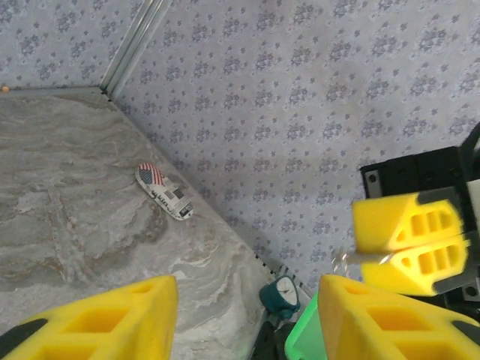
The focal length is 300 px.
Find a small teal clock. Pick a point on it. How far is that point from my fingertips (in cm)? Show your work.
Where the fingertips would meet: at (247, 291), depth ≈ 9.3 cm
Small teal clock: at (279, 295), depth ≈ 67.3 cm
Ahead = object depth − fingertip depth = 67.3 − 9.3 = 58.0 cm
Right of the fingertips ≈ 8.1 cm
Down from the fingertips ≈ 22.9 cm
Distance = √(ahead² + right² + down²) = √(58.0² + 8.1² + 22.9²) = 62.9 cm
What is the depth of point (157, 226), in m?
0.64
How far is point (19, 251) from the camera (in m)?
0.43
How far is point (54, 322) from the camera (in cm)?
6.4
